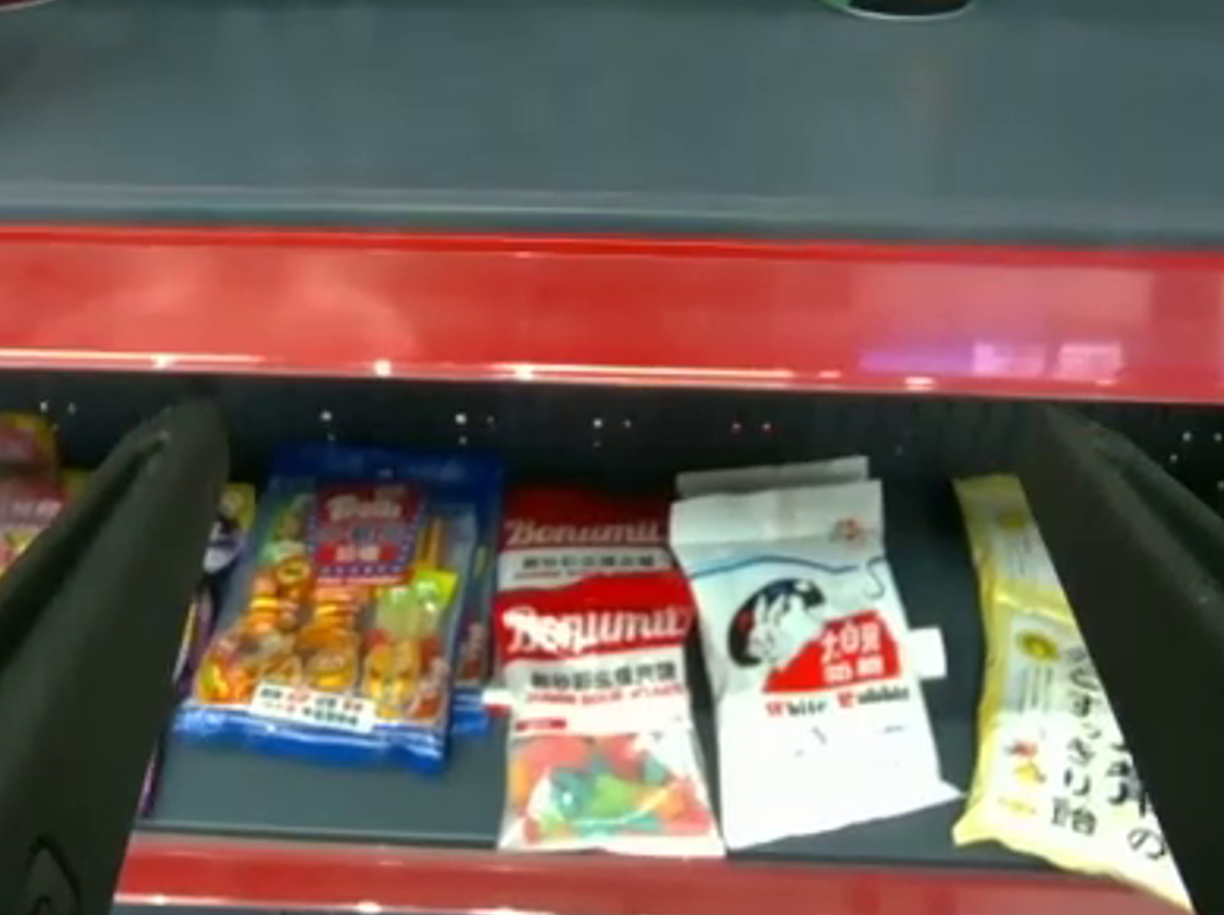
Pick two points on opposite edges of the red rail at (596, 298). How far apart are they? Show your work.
Actual size ≈ 3.8 cm
Opposite edges: (594, 378), (598, 236)
Apparent size = √((598 - 594)² + (378 - 236)²) = 142 px
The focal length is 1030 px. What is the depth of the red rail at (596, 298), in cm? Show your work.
Distance = focal length · actual size / apparent size = 1030 · 3.8 / 142 = 27.6 cm
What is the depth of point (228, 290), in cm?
28.5
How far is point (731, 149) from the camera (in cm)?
30.3
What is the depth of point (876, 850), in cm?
57.4
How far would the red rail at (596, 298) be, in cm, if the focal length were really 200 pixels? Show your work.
Distance = focal length · actual size / apparent size = 200 · 3.8 / 142 = 5.4 cm
